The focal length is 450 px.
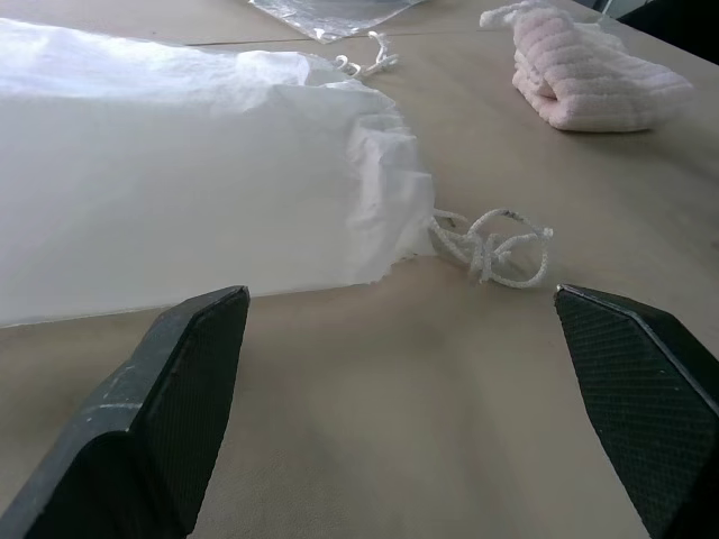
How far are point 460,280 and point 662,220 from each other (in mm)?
143

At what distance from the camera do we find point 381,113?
152mm

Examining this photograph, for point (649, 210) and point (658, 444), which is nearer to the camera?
point (658, 444)

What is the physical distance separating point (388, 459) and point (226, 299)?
0.064 meters

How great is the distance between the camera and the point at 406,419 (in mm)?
126

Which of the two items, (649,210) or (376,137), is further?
(649,210)

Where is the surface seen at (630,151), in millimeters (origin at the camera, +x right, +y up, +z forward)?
(182, 81, 294)

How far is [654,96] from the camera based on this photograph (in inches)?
12.53

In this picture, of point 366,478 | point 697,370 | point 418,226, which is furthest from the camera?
point 418,226

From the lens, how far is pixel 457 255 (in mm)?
179

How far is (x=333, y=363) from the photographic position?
0.133 metres

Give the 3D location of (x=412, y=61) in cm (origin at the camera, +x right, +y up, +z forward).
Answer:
(4.1, 15.9, 33.1)

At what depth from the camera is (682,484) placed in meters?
0.062

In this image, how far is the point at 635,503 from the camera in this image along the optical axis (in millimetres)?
72

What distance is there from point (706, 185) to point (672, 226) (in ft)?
0.244

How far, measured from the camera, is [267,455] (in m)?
0.110

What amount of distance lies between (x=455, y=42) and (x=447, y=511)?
37.6 centimetres

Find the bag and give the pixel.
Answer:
(191, 180)
